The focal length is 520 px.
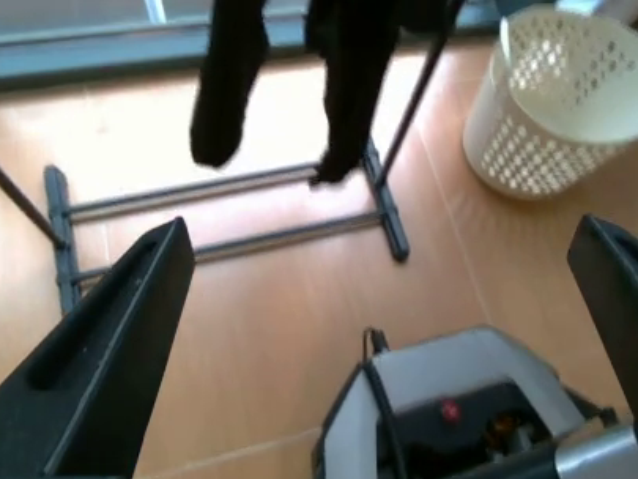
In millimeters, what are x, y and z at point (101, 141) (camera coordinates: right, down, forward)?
(-541, -246, 1308)

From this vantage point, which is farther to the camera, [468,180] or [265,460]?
[468,180]

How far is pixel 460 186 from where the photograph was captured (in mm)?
1360

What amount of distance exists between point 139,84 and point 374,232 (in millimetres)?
730

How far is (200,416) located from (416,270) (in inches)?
23.74

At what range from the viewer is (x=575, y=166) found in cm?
113.3

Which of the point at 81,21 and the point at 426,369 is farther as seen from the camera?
the point at 81,21

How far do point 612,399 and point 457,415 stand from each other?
1.808 ft

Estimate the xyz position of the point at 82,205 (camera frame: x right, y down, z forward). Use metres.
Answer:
(-0.552, -0.079, 1.224)

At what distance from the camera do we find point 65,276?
1172 millimetres

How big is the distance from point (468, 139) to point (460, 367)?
0.685 m

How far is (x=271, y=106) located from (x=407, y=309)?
0.645 m

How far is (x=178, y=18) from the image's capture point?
1395 mm

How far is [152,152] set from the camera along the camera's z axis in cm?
130.6

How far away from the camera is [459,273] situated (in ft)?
4.163

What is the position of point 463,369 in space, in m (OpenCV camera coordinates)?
(0.265, 0.238, 0.915)

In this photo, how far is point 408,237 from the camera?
129.1 centimetres

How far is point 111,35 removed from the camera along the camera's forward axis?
1.368m

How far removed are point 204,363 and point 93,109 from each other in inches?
28.08

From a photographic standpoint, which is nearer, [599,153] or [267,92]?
[599,153]

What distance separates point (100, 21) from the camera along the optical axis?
134.4 centimetres
